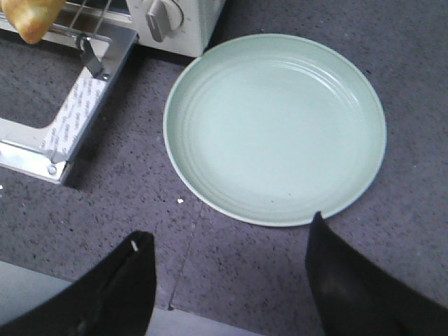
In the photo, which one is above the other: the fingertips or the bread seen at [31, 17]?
the bread seen at [31, 17]
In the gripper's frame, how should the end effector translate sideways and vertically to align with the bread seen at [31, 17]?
left: 0.152m and up: 0.080m
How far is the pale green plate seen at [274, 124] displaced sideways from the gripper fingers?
right: 0.047m
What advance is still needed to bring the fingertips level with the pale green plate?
0.231m
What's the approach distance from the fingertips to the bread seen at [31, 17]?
0.192m
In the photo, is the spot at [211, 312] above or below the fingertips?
below
